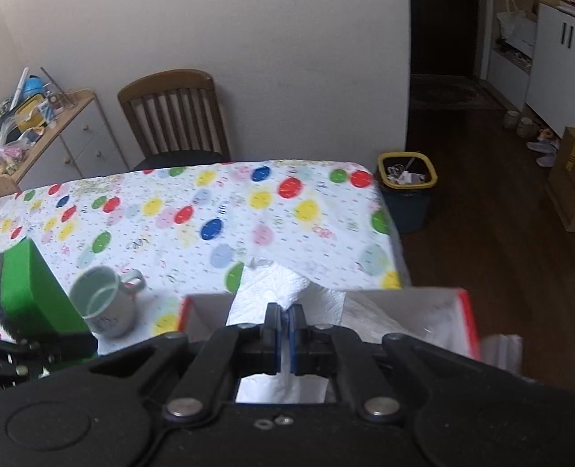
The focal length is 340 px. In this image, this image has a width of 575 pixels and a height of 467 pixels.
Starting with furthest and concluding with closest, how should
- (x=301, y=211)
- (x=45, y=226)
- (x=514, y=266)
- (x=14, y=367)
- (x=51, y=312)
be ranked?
1. (x=514, y=266)
2. (x=45, y=226)
3. (x=301, y=211)
4. (x=51, y=312)
5. (x=14, y=367)

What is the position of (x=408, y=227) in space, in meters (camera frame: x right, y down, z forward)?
(0.518, -0.027, 1.368)

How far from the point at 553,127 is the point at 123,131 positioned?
2.421 m

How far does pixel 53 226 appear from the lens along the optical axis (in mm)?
601

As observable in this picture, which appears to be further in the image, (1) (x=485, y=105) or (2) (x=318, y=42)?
(1) (x=485, y=105)

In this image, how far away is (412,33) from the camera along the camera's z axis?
2190 mm

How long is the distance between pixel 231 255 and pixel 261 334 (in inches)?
14.90

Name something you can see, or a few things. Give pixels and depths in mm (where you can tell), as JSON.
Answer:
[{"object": "red-rimmed box", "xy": [467, 316], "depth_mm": 261}, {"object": "balloon-print tablecloth", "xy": [220, 213], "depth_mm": 547}, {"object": "folded white paper towel", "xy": [283, 285], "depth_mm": 163}, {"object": "pale green mug", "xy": [105, 302]}, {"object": "bin", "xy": [407, 190], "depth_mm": 1231}, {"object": "wooden chair", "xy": [175, 115], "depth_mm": 1224}]

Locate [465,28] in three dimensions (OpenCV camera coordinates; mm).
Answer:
(1475, -1693, 2098)

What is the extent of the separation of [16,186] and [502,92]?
3.007 metres

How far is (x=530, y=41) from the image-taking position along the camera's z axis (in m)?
1.598

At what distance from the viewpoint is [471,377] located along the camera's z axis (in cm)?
6.8

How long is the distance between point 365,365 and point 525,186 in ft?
6.306

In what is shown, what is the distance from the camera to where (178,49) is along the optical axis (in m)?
1.041

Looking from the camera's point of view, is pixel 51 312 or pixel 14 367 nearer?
pixel 14 367

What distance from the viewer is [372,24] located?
0.963 m

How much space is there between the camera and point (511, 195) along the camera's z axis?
145.8 centimetres

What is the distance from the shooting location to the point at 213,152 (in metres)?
1.277
